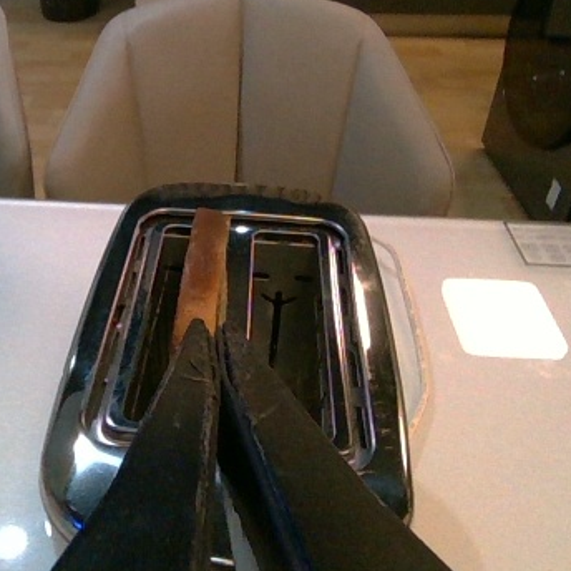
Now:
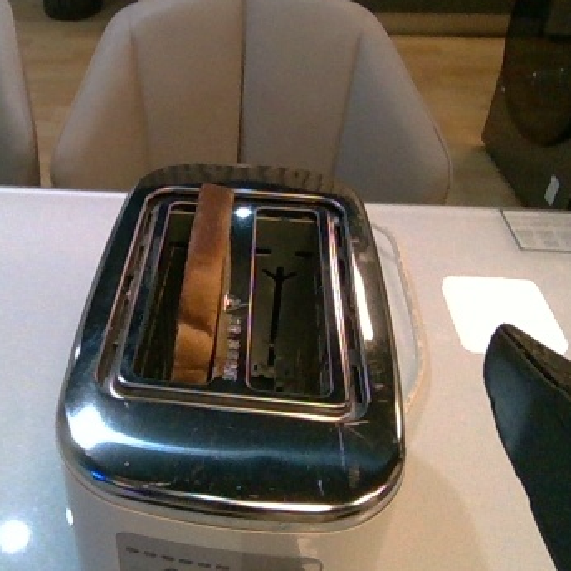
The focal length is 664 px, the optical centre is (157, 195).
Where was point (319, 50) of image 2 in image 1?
[319, 57]
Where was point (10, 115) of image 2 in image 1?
[4, 124]
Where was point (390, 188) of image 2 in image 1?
[392, 198]
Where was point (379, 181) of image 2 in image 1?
[380, 191]
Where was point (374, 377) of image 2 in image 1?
[379, 421]
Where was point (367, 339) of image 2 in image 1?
[372, 377]
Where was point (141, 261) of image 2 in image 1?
[133, 289]
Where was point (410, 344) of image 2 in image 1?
[414, 366]
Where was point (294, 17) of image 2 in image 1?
[293, 23]
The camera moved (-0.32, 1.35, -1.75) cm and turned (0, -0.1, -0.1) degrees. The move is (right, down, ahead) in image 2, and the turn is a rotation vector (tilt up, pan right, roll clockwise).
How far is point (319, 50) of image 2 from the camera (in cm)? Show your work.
Match in image 1: (319, 57)
Lens distortion: small
With the camera's turn undone = (319, 57) rotated by (0, 0.1, 0.1) degrees = (320, 57)
Parallax in y = 57 - 50 = 7 px, too small to triangulate
Depth: about 87.2 cm
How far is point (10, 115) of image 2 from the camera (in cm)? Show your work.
Match in image 1: (4, 124)
Lens distortion: small
With the camera's turn undone = (4, 124) rotated by (0, 0.1, 0.1) degrees = (5, 124)
Parallax in y = 124 - 115 = 9 px, too small to triangulate
Depth: about 88.2 cm
